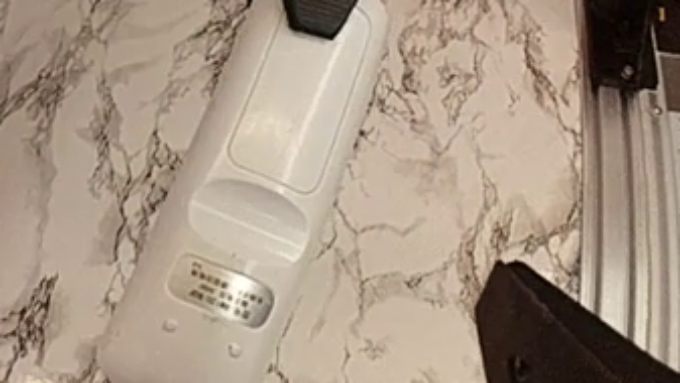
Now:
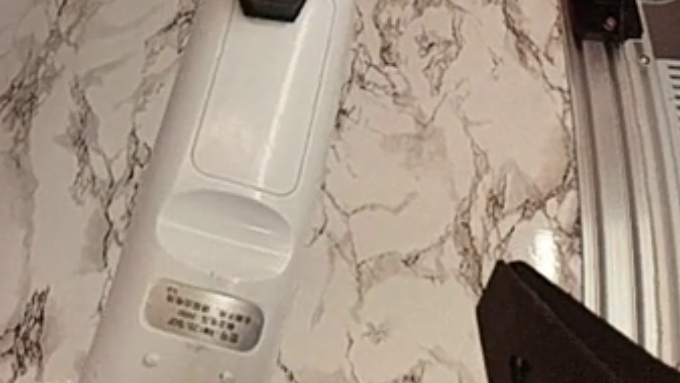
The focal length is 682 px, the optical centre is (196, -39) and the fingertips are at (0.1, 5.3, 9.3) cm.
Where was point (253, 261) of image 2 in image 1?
[271, 248]
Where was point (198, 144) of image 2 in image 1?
[235, 138]
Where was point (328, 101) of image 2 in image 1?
[353, 116]
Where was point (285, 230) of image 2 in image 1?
[302, 226]
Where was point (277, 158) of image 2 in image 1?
[303, 159]
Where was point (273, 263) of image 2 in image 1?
[288, 252]
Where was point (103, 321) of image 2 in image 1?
[121, 298]
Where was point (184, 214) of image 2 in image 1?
[214, 199]
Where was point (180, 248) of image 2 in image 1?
[207, 229]
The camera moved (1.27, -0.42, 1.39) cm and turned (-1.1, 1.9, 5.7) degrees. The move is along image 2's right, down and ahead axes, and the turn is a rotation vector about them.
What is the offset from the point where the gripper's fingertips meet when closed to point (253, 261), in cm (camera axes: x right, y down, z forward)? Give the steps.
Match in image 1: (271, 248)
Lens distortion: too large to triangulate
Estimated depth: about 15.0 cm
Right of the camera: about 1.3 cm
Down from the camera: about 7.1 cm
Offset = (right, down, depth) - fingertips = (1.3, 7.1, 15.0) - (0.1, 5.3, 9.3) = (1.2, 1.8, 5.7) cm
Would the fingertips close on that exact spot? no
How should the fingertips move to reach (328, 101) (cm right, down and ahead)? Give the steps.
Match in image 1: (353, 116)
Lens distortion: too large to triangulate
Estimated depth: about 17.3 cm
Right of the camera = (x - centre x) * depth / focal length = (328 - 196) * 17.3 / 682 = 3.3 cm
Down from the camera = (y - centre y) * depth / focal length = (101 - (-39)) * 17.3 / 682 = 3.6 cm
Offset = (right, down, depth) - fingertips = (3.3, 3.6, 17.3) - (0.1, 5.3, 9.3) = (3.2, -1.7, 8.0) cm
Would the fingertips close on that exact spot? no
